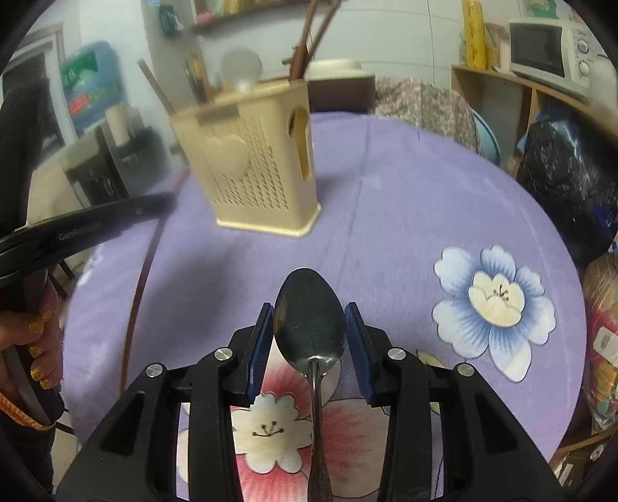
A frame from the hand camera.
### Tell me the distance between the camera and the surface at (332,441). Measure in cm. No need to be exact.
roughly 12 centimetres

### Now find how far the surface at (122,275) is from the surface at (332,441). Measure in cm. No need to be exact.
roughly 33 centimetres

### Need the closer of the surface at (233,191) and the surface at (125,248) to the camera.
the surface at (233,191)

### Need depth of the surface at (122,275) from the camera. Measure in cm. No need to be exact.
roughly 26 centimetres

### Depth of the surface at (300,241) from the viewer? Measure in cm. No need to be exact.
roughly 25 centimetres

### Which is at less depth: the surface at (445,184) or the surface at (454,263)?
the surface at (454,263)

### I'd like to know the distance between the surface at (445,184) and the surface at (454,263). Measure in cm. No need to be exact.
roughly 15 centimetres

